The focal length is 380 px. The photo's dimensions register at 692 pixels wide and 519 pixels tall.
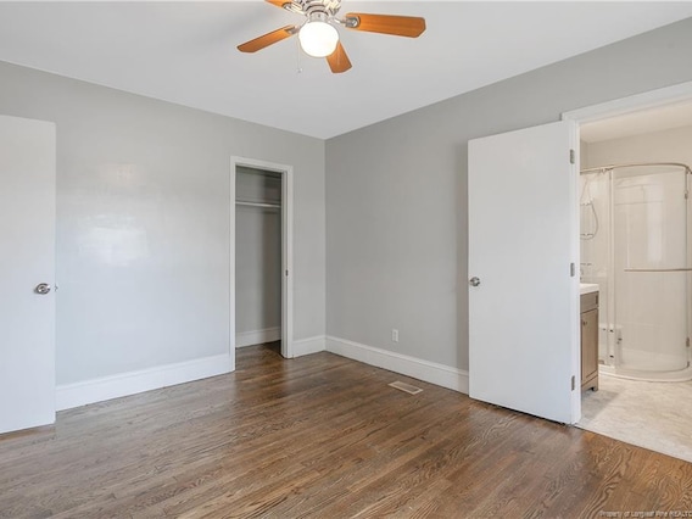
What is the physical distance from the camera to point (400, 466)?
7.34 feet

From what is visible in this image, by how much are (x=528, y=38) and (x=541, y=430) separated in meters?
2.64

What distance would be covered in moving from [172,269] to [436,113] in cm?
289

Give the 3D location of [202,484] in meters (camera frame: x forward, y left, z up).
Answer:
(2.05, 0.77, -1.21)

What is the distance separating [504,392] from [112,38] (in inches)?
149

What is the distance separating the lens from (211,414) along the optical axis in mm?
2932

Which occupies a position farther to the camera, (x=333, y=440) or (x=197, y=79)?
(x=197, y=79)

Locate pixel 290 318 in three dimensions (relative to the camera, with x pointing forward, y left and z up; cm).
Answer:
(452, 66, -70)

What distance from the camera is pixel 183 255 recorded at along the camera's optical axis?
3.67 metres

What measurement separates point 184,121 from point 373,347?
3.02 m

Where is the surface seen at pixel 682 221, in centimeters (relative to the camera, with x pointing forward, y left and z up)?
(389, -337, 38)

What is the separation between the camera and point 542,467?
2.22m

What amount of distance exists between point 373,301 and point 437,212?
4.07 feet

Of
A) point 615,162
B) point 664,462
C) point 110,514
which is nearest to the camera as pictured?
point 110,514

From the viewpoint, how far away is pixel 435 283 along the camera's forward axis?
12.0 feet

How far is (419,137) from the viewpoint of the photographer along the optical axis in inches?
148

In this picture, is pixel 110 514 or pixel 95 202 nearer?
pixel 110 514

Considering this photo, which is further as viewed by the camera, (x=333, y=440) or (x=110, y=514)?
(x=333, y=440)

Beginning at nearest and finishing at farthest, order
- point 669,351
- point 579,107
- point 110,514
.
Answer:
point 110,514 → point 579,107 → point 669,351

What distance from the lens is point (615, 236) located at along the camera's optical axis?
4167 mm

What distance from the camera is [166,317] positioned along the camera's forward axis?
11.7 feet

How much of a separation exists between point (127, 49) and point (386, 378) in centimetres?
345

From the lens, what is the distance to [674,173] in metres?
3.93
